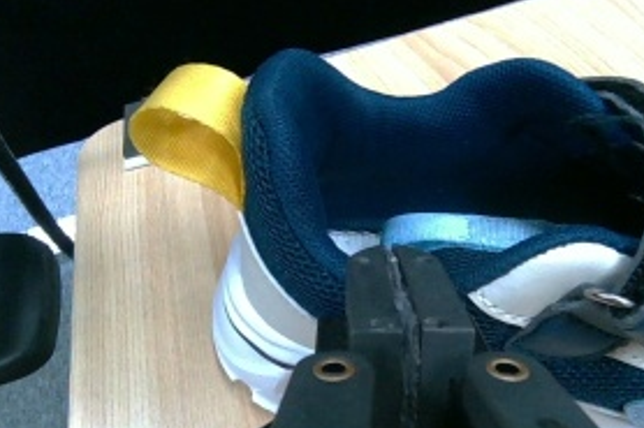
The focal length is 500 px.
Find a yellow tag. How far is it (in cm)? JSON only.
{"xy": [186, 126], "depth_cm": 11.4}
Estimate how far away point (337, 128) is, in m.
0.134
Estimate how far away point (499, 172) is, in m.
0.146
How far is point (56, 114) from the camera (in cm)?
84.7
